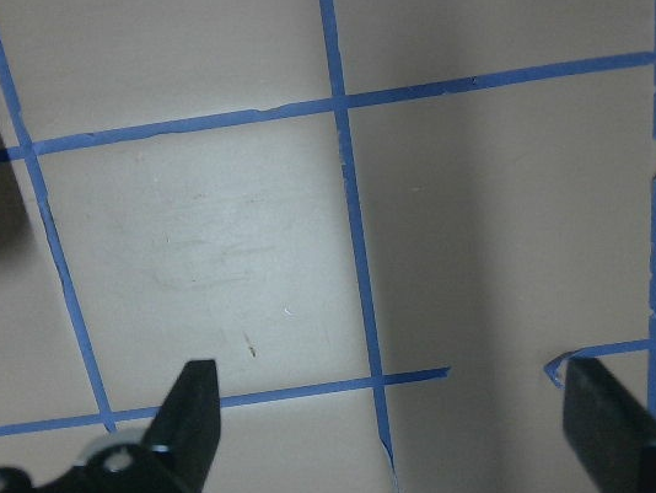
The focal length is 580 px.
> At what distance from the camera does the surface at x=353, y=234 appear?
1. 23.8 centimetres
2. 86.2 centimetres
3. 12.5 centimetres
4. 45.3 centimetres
4
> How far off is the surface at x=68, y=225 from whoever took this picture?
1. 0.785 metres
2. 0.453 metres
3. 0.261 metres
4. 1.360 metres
2
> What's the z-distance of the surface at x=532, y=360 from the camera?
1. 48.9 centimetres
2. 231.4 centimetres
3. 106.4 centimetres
1
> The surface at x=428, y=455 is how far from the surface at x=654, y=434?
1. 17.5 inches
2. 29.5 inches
1
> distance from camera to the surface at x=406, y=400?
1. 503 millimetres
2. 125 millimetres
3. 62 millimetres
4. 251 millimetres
1
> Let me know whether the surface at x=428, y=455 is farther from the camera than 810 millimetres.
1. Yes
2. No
2
